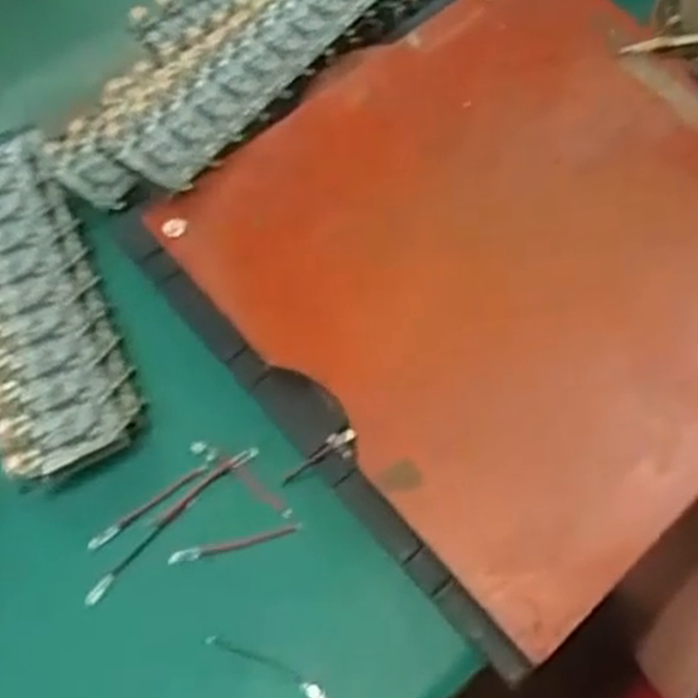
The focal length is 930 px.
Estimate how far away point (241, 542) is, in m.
0.343
